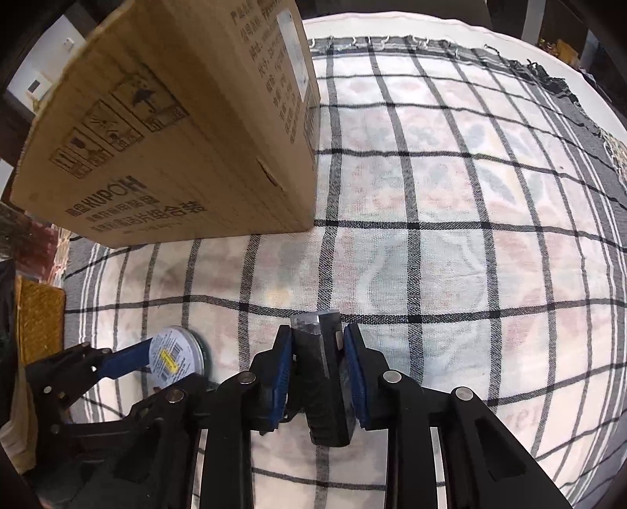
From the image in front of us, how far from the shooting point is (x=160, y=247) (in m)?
0.180

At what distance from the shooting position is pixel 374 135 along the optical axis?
16.3 cm

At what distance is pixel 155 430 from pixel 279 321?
0.326ft

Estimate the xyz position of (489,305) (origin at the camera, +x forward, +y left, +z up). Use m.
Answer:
(0.118, -0.105, -0.022)

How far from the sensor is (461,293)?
12.4 cm

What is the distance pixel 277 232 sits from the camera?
0.154 metres

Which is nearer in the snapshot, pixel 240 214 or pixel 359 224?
pixel 240 214

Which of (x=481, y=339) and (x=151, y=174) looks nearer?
(x=151, y=174)

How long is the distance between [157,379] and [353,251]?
162mm

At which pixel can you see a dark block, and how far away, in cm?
(322,376), 9.9 cm

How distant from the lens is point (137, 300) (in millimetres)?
173

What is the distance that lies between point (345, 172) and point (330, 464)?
7.67 inches

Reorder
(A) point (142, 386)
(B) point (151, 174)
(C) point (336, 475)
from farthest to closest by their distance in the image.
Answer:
1. (A) point (142, 386)
2. (C) point (336, 475)
3. (B) point (151, 174)

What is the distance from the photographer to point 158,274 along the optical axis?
17.3 cm

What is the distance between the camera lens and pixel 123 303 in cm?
17.7

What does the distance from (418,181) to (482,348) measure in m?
0.116

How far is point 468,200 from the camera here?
0.137 metres

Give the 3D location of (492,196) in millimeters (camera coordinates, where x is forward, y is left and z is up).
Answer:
(133, -125, 52)
